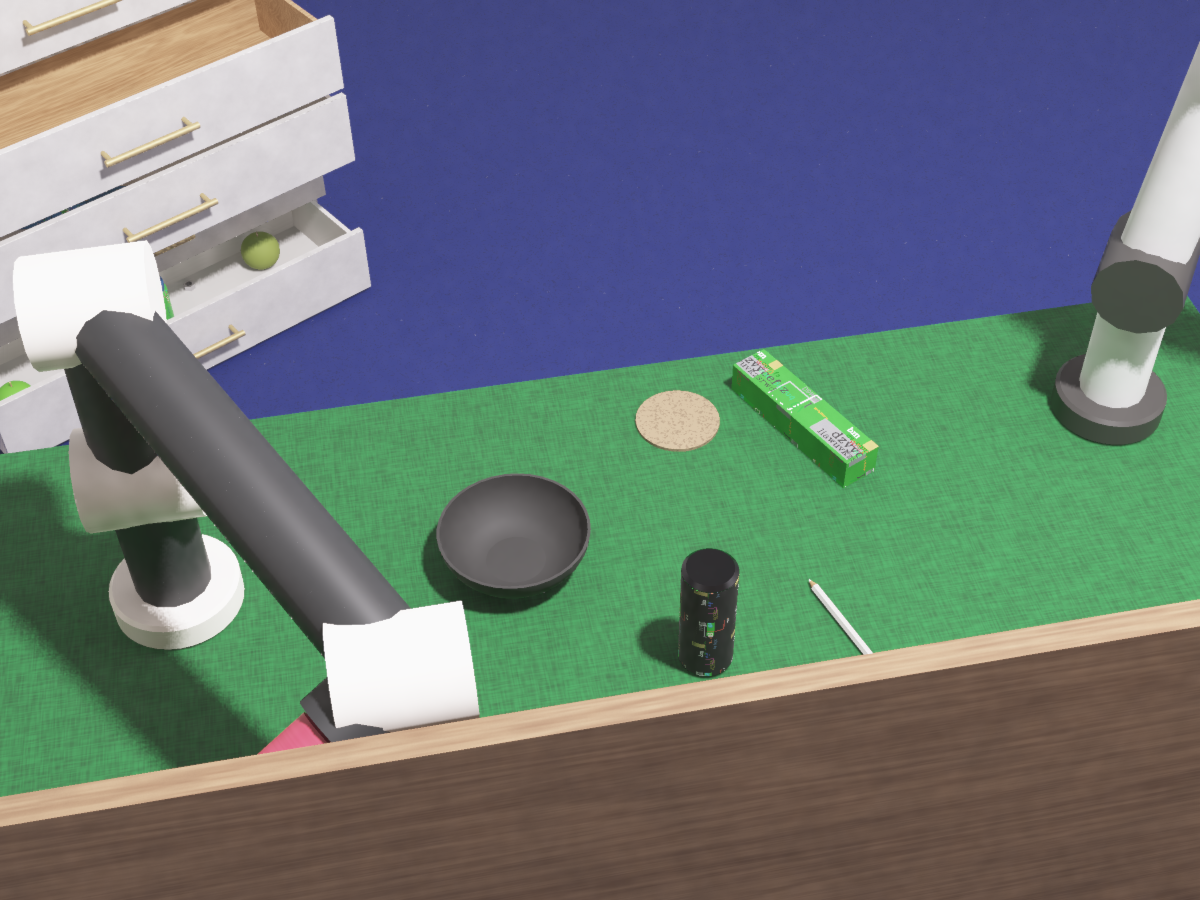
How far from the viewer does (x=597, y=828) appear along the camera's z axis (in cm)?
102.4

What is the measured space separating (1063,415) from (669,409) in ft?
1.419

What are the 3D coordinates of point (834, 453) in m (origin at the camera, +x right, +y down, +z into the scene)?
(0.248, 0.004, 1.687)

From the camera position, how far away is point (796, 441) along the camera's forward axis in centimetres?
174.2

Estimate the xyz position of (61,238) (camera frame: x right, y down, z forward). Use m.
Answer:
(-0.832, -0.327, 2.469)

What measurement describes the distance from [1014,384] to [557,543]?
1.862 ft

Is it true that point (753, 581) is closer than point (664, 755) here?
No

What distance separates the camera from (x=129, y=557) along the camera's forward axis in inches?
59.59

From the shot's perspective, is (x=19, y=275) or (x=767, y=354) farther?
(x=767, y=354)

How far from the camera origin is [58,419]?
2674mm

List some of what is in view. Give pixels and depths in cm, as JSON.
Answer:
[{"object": "box", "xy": [804, 418], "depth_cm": 172.4}, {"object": "coaster", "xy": [677, 421], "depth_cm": 177.3}]

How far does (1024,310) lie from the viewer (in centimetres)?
293.1

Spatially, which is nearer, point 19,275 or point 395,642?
point 395,642

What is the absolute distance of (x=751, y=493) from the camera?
1700 mm

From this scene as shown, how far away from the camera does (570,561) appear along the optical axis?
1615mm

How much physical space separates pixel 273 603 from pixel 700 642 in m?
0.436

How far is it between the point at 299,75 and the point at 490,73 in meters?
0.971

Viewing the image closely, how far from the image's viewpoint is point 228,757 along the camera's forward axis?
4.840 feet
